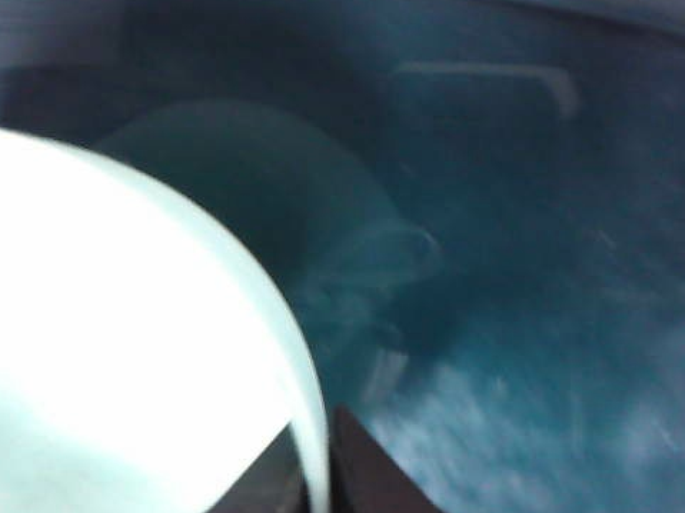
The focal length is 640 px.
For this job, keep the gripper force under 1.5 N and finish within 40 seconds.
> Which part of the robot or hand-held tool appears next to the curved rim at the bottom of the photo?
The dark gripper tips appear next to the rim at the bottom.
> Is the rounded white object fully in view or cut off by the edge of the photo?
It is cut off by the edge of the photo.
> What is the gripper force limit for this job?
The gripper force must stay under 1.5 N.
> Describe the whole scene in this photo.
A bright white, rounded object with a smooth rim fills much of the left side, cut off by the edge of the photo. Around it is a dark blue, glossy surface with blurry reflections. Dark gripper parts show at the bottom edge.
> Does the spot at column 305, row 439 appear deeper in the image than the plate @ column 93, row 362?
no
> Tell me the distance from the viewpoint to the spot at column 605, row 150.
0.126 m
